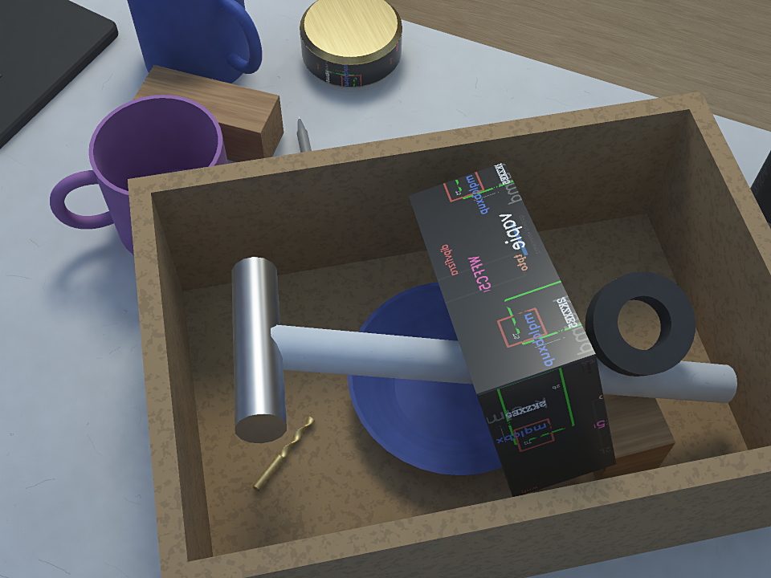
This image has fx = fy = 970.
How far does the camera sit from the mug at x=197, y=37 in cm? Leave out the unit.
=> 74.9
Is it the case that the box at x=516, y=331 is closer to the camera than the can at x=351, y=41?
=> yes
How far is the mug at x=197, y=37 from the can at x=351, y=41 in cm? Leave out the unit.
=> 12.3
